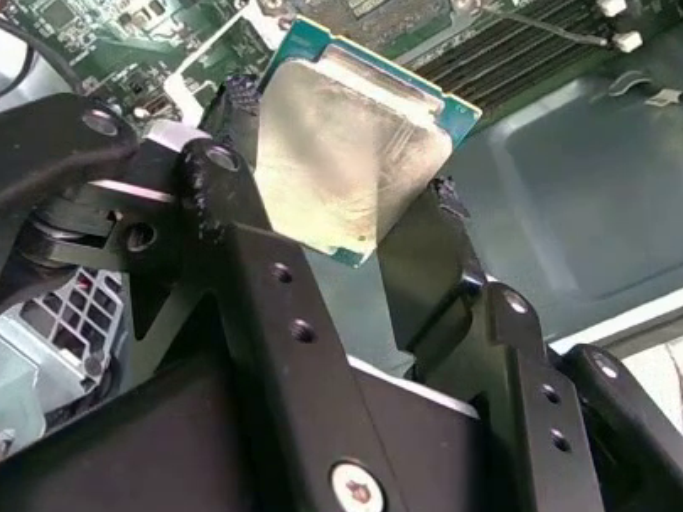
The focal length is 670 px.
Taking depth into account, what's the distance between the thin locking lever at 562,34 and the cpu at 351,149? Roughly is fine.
20 cm.
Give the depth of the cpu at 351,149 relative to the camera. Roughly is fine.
14 cm.
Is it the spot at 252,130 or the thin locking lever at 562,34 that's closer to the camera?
The spot at 252,130.
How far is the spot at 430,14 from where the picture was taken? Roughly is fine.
30 cm.
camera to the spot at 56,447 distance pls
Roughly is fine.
6 cm.
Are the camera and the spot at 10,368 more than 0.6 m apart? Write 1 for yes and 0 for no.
0
